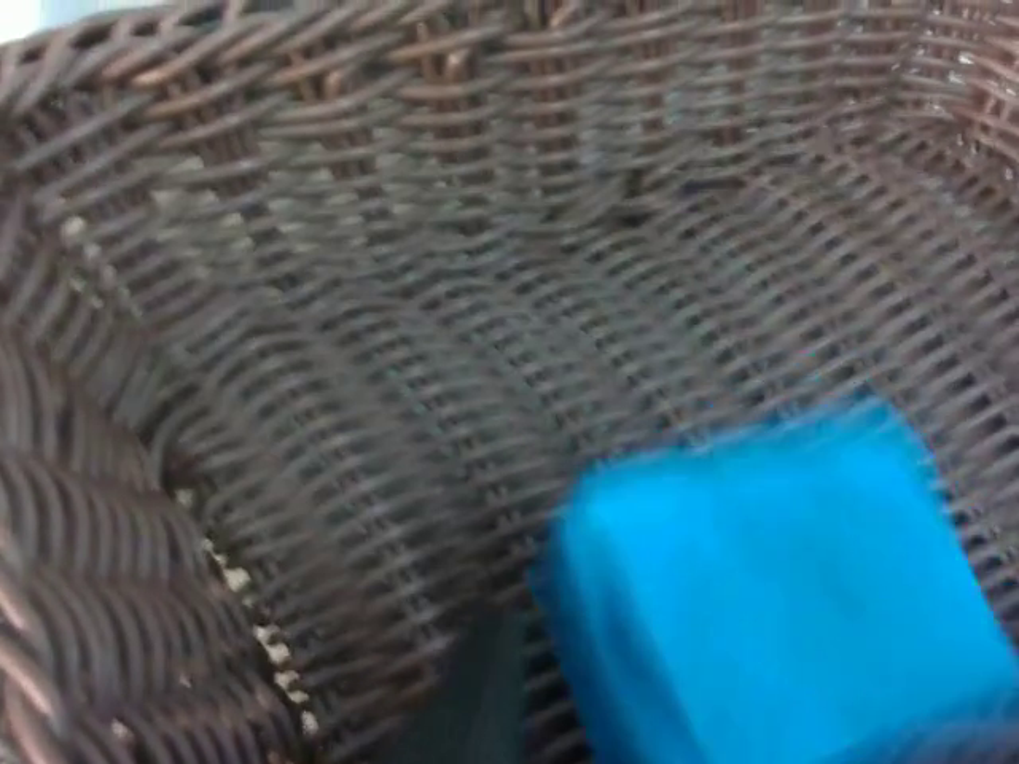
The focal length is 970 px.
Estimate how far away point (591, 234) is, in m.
0.22
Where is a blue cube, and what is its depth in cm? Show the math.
Pixel: (780, 597)
Endpoints: (560, 658), (965, 558)
Size in pixels = sqrt((965 - 560)^2 + (658 - 558)^2) = 417 px
Real size ≈ 5.8 cm
Depth = focal length * real size / size in pixels = 970 * 5.8 / 417 = 13.5 cm
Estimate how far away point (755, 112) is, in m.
0.23
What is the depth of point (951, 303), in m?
0.22
